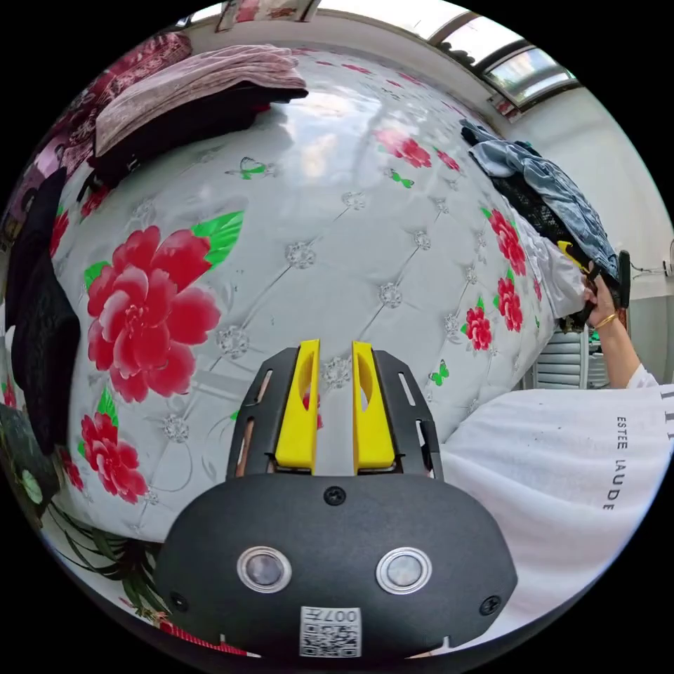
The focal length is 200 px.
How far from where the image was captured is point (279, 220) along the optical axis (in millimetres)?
207

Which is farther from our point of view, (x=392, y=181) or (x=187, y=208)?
(x=392, y=181)

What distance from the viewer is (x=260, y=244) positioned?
199 millimetres

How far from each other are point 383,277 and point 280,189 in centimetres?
18.4

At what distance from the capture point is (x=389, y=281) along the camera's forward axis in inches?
9.61

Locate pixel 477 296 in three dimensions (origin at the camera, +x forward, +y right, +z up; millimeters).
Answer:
(300, 250, 84)

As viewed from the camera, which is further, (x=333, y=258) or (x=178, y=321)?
(x=333, y=258)

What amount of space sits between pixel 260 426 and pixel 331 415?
0.148m

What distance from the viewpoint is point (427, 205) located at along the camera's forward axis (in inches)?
11.06

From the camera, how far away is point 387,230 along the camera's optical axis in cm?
24.8

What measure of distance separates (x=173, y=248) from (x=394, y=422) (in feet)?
0.903

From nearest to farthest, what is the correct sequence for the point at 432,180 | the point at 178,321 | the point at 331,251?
the point at 178,321
the point at 331,251
the point at 432,180

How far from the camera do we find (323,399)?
209mm

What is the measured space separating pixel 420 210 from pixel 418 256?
0.099 meters

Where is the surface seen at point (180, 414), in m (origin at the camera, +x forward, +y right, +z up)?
(0.163, -0.171, -0.077)

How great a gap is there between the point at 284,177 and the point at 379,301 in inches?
8.59

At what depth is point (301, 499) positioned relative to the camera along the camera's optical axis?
0.146ft

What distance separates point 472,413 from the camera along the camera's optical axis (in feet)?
0.881

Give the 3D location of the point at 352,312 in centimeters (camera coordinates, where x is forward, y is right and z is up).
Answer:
(22.7, 1.6, 3.6)

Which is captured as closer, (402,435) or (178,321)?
(402,435)

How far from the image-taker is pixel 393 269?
0.247 m

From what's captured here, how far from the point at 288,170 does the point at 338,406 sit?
1.065 ft

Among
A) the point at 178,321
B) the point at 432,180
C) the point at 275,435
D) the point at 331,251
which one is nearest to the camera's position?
the point at 275,435
